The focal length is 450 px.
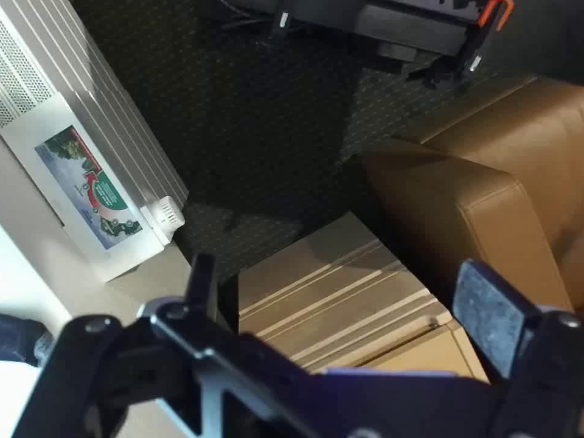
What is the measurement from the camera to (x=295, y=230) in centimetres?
143.8

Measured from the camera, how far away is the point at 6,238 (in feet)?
1.878

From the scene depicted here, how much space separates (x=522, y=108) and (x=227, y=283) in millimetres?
954

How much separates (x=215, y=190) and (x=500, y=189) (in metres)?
0.860

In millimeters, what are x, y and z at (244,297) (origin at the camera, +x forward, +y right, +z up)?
(1205, -129, -213)

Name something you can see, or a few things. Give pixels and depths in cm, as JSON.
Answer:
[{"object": "heater label", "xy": [88, 186], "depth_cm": 72.9}]

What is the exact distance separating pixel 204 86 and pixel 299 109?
288mm

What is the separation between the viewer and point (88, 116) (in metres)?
0.755

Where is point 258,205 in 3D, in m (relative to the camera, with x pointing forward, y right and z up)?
(1.406, -0.108, 0.041)

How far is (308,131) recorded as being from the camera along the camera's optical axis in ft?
4.468

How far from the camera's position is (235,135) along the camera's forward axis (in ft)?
4.403

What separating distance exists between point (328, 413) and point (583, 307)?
1.346 m

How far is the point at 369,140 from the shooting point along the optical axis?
139.0 centimetres

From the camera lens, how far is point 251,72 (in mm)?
1301

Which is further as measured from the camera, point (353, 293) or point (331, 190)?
point (331, 190)

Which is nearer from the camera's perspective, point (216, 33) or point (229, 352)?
point (229, 352)

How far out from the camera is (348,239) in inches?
46.62

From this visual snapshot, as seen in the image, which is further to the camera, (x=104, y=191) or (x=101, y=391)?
(x=104, y=191)
